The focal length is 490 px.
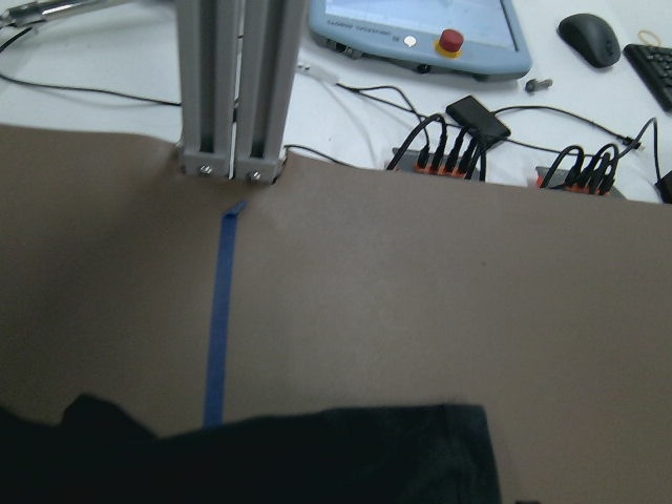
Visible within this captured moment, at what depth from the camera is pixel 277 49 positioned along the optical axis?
0.253 metres

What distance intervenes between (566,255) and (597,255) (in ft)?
0.100

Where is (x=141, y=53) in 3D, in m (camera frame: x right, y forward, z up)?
(-0.215, 0.531, 0.216)

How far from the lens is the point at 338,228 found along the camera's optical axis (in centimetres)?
34.1

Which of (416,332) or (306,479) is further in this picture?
(416,332)

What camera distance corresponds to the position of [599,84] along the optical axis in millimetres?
713

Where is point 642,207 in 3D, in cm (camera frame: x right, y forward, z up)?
(27.1, 43.1, 3.8)

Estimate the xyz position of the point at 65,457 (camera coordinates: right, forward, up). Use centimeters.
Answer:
(-12.8, 22.7, -9.7)

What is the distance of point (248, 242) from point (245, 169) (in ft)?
0.164

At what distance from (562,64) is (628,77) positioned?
0.119 metres

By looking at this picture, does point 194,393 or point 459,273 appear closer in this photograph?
point 194,393

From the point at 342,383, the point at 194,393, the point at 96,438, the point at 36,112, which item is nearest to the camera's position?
the point at 96,438

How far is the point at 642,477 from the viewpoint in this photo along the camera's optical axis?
299 millimetres

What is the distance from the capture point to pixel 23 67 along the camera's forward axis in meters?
0.481

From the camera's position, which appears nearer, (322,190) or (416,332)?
(416,332)

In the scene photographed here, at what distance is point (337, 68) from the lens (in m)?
0.595

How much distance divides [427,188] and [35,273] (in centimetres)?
27.2

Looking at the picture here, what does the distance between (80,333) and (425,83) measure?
0.504 meters

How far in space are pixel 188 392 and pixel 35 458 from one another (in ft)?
0.243

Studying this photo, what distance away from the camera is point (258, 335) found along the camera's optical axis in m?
0.288

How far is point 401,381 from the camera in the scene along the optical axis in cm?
29.5

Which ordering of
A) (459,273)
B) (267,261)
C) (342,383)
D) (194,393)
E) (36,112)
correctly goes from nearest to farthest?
(194,393), (342,383), (267,261), (459,273), (36,112)

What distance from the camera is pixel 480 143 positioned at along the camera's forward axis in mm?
455
